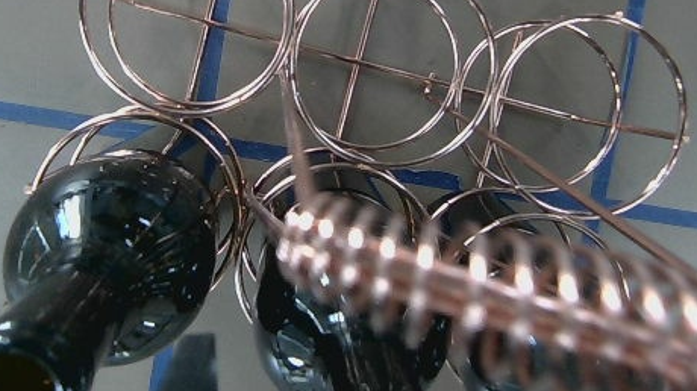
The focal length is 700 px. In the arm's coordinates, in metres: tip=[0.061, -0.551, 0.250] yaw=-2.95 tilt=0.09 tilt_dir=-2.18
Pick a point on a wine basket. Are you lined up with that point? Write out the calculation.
Wine basket: at (364, 58)
Spot straight below the gripper: (317, 192)
Offset right in the image ≈ 0.028 m
Offset up in the image ≈ 0.076 m
Image right, in the arm's axes = (cos(yaw), sin(yaw)) = (cos(-2.95), sin(-2.95)) = (-0.982, -0.190)
Image up, in the arm's axes = (-sin(yaw), cos(yaw)) = (0.190, -0.982)
Move = offset right · image right + offset up · image up = 0.028 · (-0.982, -0.190) + 0.076 · (0.190, -0.982) = (-0.013, -0.080) m
New position = tip + move = (0.061, -0.551) + (-0.013, -0.080) = (0.048, -0.631) m
Length of the move = √((-0.013)² + (-0.080)²) = 0.081 m
Lined up (within 0.02 m)? 0.081 ≥ 0.02, so no
